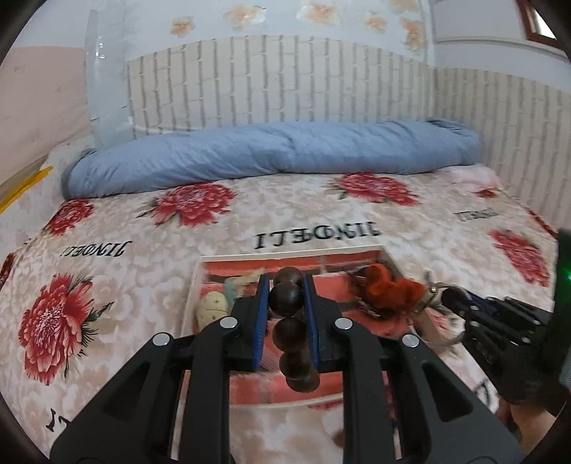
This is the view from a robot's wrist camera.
Input: Where along the depth axis is point (x=357, y=77), counting from the camera?
Output: 951 millimetres.
Input: Find the distance between point (x=375, y=240) and the camera.
Output: 446 millimetres.
Input: Tell me which of point (x=227, y=175) and point (x=213, y=206) is more distant from the lens.
Output: Point (x=227, y=175).
Input: Estimate the camera's range to point (x=281, y=66).
Output: 884 millimetres.
